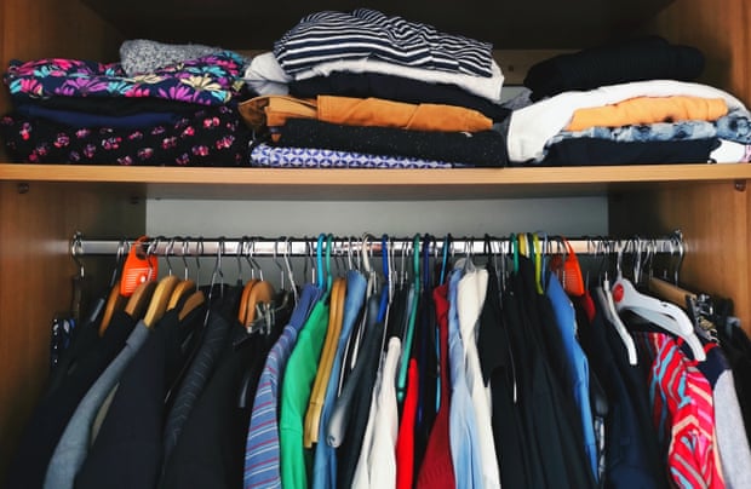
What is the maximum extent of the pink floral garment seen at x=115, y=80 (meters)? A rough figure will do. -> 0.31
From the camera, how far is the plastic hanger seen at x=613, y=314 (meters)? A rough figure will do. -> 1.14
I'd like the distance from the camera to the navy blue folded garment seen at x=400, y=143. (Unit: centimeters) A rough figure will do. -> 107
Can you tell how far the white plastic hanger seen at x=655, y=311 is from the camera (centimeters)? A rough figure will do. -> 112
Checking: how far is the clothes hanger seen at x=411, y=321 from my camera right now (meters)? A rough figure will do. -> 1.11
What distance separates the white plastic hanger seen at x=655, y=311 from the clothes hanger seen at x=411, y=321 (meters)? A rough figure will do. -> 0.33
